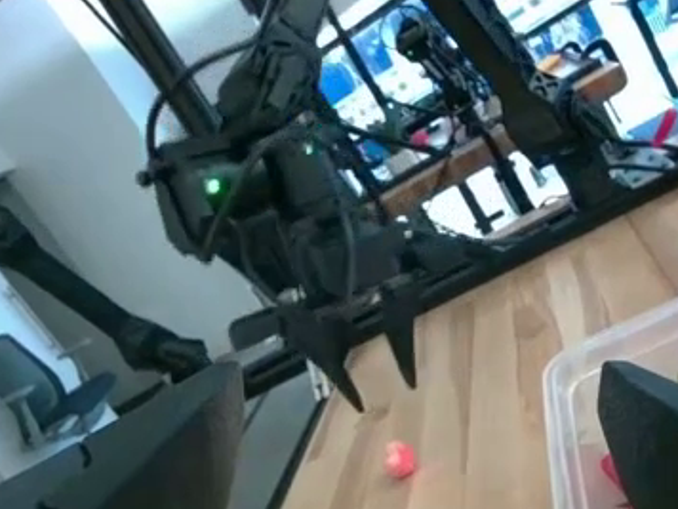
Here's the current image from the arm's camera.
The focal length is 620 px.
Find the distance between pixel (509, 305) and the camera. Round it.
25 inches.
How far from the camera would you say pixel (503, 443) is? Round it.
17 inches.
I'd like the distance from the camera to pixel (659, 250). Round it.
22 inches.
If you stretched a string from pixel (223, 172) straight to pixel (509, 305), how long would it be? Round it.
14 inches.
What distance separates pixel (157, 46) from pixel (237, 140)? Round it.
13 inches.
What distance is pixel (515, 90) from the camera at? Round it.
26 inches.
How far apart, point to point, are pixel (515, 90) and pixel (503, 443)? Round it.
15 inches.
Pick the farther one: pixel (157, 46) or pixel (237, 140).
Pixel (157, 46).
